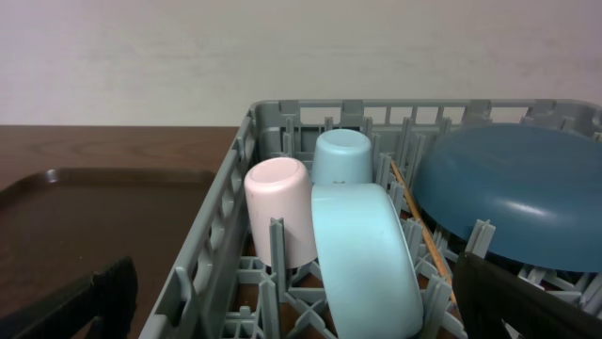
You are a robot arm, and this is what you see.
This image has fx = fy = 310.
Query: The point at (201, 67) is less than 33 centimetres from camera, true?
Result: No.
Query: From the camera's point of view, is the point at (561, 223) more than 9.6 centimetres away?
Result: Yes.
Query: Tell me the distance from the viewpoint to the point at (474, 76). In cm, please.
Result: Approximately 55.1 centimetres.
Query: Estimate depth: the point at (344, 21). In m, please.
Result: Approximately 0.519 metres.
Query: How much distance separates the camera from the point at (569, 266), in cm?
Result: Approximately 22.6 centimetres.
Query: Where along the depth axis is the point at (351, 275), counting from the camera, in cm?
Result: Approximately 15.7 centimetres.
